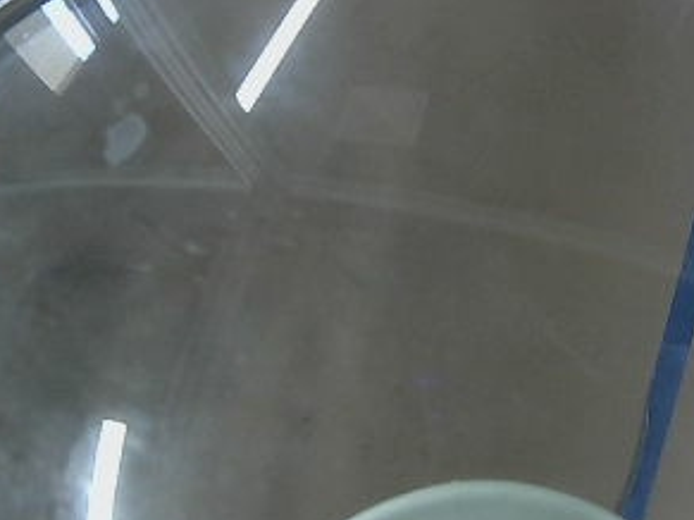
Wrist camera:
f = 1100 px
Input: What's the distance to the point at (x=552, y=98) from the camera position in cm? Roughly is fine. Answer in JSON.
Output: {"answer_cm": 32}
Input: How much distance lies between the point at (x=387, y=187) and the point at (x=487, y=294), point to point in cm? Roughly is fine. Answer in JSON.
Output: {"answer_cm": 5}
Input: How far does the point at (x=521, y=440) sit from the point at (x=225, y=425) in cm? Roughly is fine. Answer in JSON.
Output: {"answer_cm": 10}
